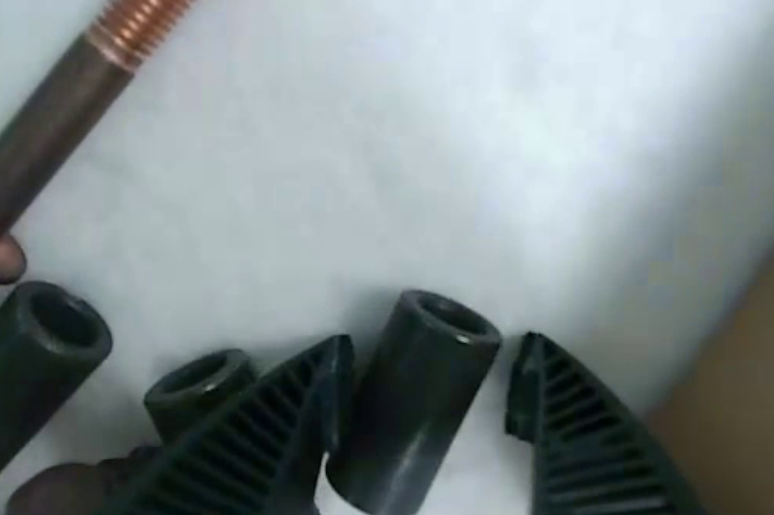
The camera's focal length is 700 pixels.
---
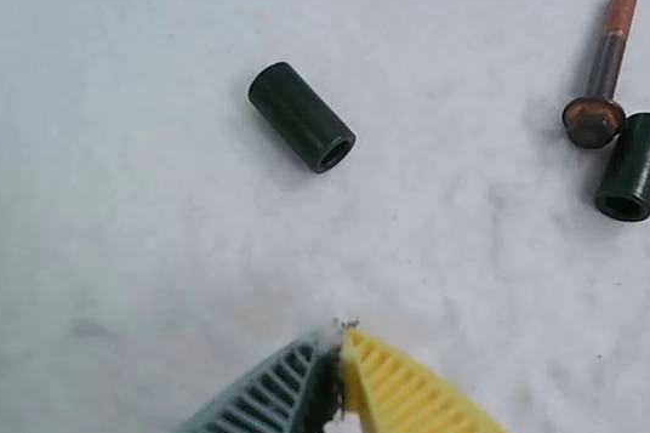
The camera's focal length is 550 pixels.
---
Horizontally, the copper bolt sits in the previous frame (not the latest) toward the left.
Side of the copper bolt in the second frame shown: right.
